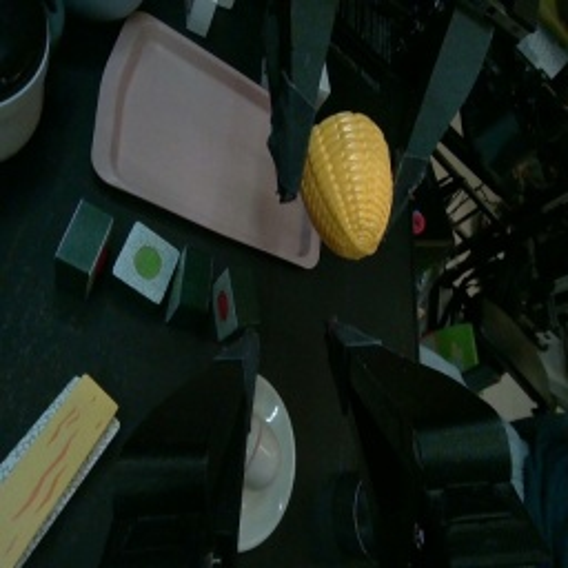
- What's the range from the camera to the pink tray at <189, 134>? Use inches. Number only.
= 13.3
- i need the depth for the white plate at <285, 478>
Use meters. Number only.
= 0.285
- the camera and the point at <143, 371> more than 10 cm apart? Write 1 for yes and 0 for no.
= 1
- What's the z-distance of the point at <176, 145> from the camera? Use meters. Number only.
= 0.326
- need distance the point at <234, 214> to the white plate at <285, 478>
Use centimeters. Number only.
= 18.6
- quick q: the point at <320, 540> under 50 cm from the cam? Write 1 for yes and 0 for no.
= 1
